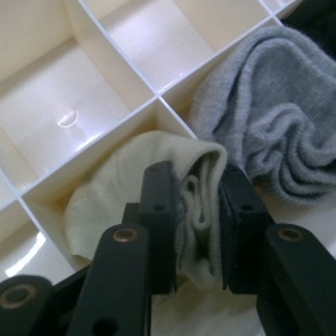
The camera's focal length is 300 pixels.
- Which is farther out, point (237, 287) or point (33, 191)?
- point (33, 191)
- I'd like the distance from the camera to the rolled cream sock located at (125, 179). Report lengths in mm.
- 96 millimeters
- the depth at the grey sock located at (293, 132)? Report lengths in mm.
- 100 millimeters
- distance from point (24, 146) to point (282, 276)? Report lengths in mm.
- 127 millimeters
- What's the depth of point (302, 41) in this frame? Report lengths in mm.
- 97 millimeters
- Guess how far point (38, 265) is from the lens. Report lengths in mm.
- 136 millimeters
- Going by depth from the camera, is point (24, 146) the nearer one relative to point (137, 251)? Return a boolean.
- false
